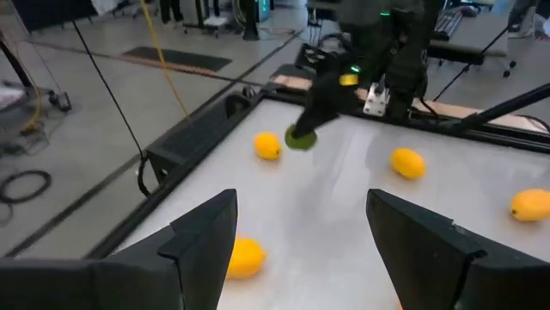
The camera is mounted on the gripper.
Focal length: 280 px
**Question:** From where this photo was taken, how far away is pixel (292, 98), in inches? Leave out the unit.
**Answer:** 30.6

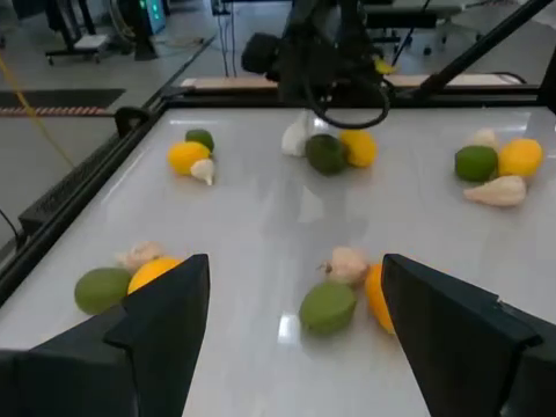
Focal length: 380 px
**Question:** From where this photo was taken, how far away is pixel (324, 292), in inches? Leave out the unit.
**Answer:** 13.7

